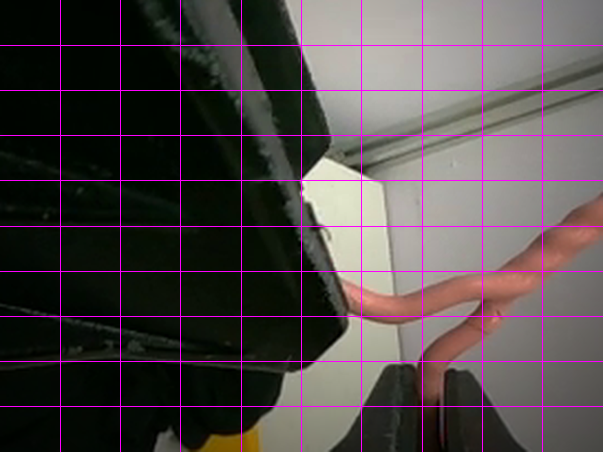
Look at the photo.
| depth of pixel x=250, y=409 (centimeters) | 41 |
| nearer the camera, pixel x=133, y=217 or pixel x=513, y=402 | pixel x=133, y=217 |
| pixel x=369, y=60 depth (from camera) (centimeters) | 77 |
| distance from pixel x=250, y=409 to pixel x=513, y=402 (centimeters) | 45 |
